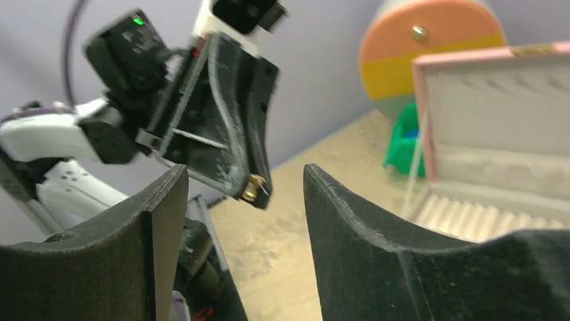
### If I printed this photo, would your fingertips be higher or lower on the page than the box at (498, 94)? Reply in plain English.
The fingertips are lower in the photo.

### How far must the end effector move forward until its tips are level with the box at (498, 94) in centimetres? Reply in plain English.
The remaining forward travel before the fingers are even with the box at (498, 94) is 18.4 cm.

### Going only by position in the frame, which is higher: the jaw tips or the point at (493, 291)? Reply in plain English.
The jaw tips are higher in the frame.

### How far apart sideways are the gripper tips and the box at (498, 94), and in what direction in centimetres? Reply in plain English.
The left-right offset of the box at (498, 94) with respect to the end effector is 27.3 cm right.

